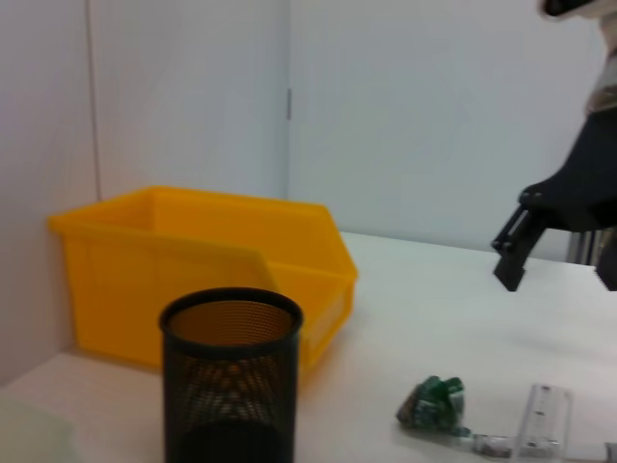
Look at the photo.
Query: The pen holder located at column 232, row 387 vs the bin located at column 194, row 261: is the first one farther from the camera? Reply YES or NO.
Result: NO
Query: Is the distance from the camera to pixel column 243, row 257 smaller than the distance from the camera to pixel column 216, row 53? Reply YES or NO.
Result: YES
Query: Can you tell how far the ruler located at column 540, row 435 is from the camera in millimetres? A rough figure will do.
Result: 399
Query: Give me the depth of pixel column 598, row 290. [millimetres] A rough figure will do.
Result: 672
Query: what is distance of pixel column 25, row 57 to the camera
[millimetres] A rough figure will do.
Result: 427
